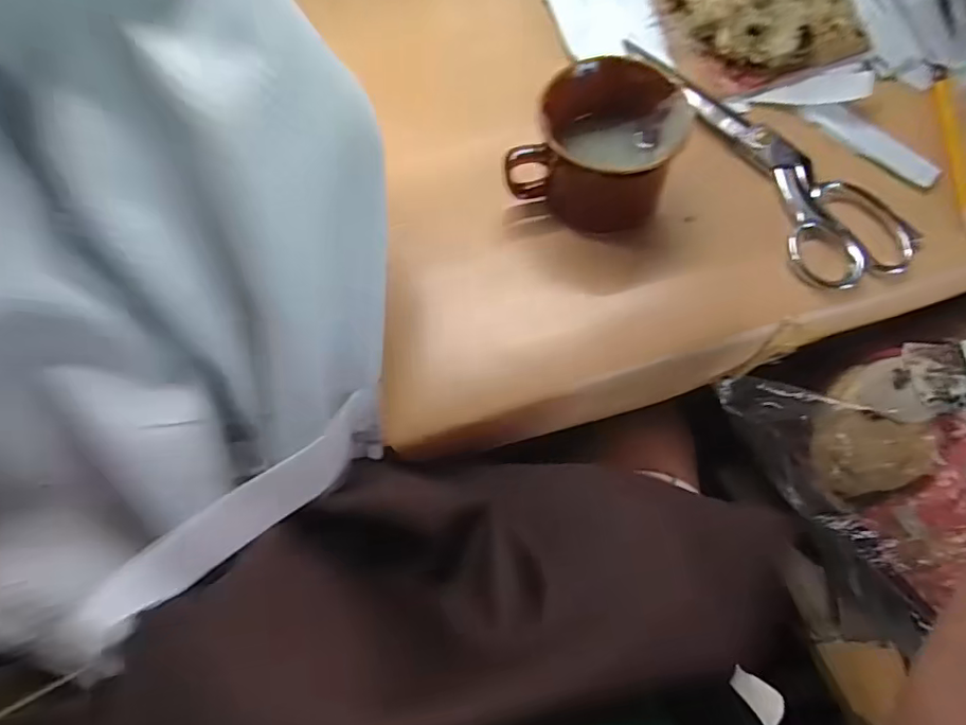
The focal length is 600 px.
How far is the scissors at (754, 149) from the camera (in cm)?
40.3
